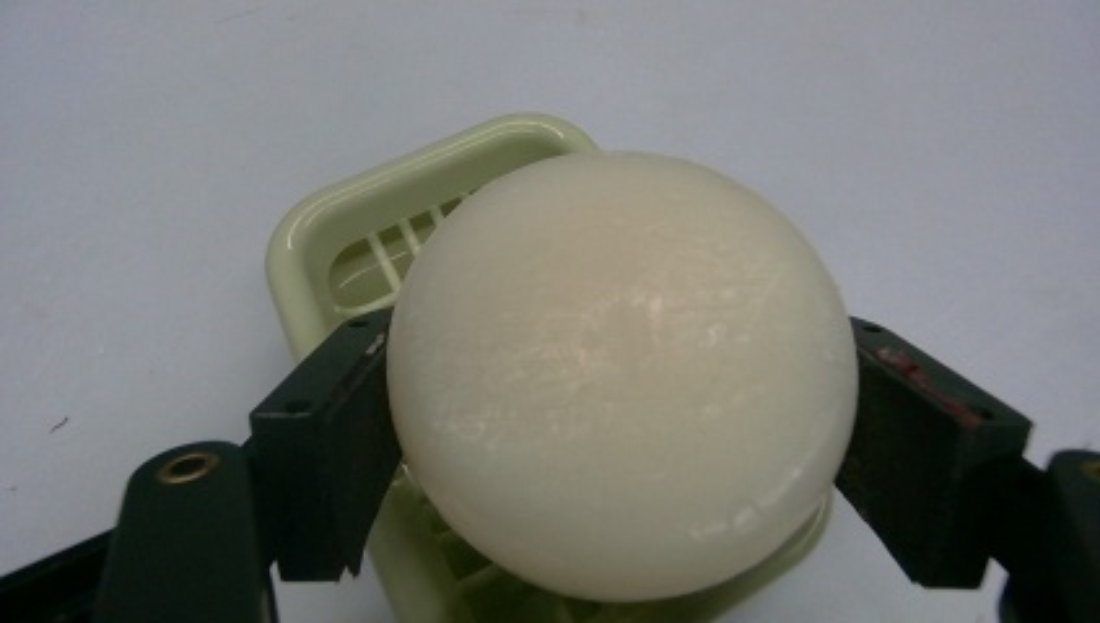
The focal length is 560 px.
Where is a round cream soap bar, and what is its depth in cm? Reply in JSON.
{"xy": [623, 351], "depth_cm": 6.8}
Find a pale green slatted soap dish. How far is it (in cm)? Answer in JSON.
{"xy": [348, 237], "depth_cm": 13.9}
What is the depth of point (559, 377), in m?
0.067
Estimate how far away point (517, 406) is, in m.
0.067
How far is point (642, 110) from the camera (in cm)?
19.1
